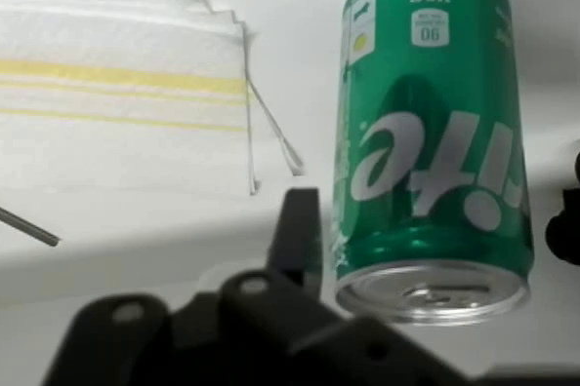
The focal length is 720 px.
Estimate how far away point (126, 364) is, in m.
0.096
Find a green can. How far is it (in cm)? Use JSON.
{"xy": [430, 215], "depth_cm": 18.3}
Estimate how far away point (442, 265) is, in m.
0.180
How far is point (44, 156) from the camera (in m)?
0.343
